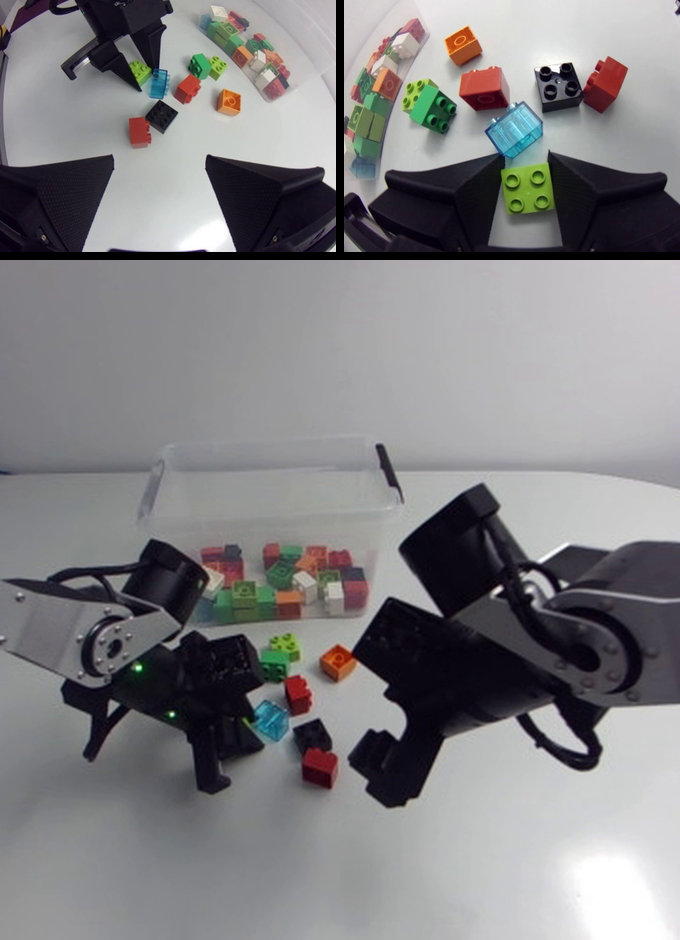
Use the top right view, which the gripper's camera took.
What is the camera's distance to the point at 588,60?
0.428ft

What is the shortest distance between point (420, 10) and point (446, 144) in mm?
319

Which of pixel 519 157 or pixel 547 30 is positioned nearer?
pixel 519 157

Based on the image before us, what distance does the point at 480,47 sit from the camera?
144 millimetres

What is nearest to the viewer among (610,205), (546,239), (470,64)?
(610,205)

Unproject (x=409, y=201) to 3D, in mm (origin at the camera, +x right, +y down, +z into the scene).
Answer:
(-33, 24, 39)

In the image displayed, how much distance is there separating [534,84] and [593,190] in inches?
4.32

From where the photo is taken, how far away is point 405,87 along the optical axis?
6.62 inches

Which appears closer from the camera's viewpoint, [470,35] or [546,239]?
[546,239]

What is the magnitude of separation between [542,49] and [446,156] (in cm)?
13.6

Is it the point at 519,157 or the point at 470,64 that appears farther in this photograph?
the point at 470,64

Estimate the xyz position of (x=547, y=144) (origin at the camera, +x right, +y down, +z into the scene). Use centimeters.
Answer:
(2.7, 1.4, 11.9)

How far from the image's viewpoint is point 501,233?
10.7 cm

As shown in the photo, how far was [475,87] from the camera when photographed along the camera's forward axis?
0.352ft

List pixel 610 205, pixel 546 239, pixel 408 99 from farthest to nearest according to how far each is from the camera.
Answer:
pixel 408 99
pixel 546 239
pixel 610 205

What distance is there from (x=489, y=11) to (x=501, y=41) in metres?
0.072

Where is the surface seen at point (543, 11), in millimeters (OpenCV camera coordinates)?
(37, -144, 159)

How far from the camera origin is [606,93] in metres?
0.091

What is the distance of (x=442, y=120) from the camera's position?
130 mm

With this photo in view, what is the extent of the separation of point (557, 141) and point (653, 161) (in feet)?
0.303

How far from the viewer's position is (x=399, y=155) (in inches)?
5.65

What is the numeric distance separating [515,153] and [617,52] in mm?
145

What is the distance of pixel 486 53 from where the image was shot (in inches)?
6.05
